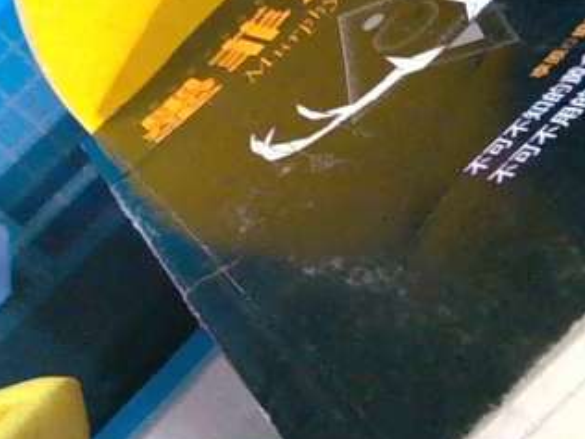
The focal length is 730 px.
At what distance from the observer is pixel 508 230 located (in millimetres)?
92

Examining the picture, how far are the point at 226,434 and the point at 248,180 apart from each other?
63.5cm

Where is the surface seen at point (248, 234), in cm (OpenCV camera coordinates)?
(-0.8, 0.3, 13.6)

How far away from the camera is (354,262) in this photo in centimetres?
10.8

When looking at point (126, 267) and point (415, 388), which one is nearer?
point (415, 388)

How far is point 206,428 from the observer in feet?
2.52

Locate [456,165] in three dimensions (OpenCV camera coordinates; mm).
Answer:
(25, -8, 110)

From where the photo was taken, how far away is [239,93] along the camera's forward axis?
7.56 inches

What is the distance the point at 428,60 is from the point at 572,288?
0.235 feet

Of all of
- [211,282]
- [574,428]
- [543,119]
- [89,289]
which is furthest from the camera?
[89,289]

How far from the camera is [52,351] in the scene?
2.616 ft

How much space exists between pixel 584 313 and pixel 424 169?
0.04 metres

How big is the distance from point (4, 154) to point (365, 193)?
2.094 feet

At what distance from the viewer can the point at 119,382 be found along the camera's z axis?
85.3cm

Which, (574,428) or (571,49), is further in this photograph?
(571,49)

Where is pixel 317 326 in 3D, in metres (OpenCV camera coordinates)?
(0.004, 0.015, 0.103)

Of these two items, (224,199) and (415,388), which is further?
(224,199)

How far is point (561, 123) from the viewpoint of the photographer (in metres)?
0.10

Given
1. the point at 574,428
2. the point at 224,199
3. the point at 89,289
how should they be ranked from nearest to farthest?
the point at 574,428 → the point at 224,199 → the point at 89,289

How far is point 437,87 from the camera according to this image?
13.0cm

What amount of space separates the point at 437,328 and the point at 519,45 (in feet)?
0.20

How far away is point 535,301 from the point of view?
0.08 m

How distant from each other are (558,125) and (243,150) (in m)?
0.08
